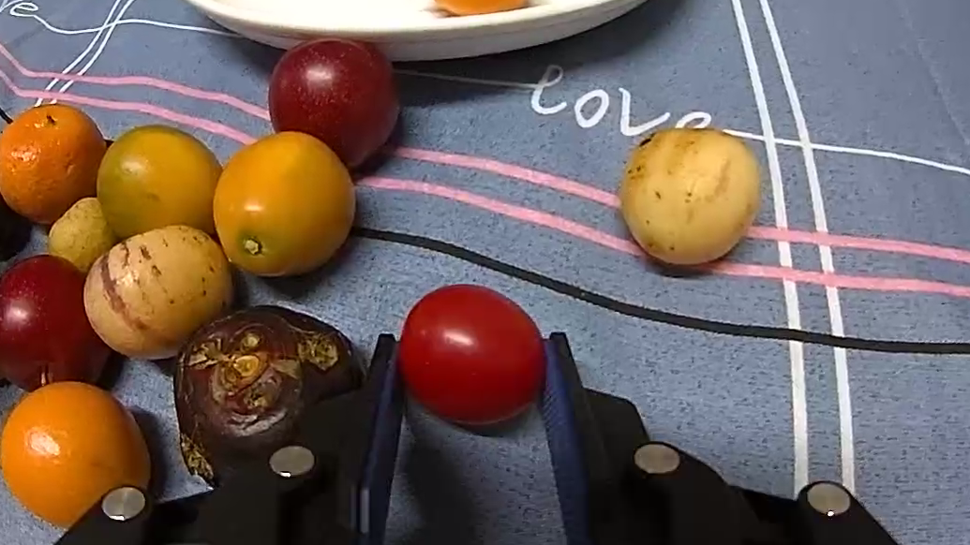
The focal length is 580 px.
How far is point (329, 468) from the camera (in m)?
0.077
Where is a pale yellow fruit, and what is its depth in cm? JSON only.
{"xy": [691, 195], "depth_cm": 13.3}
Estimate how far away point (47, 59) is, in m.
0.233
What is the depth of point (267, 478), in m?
0.070
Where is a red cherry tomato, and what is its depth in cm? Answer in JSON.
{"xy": [472, 354], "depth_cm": 10.7}
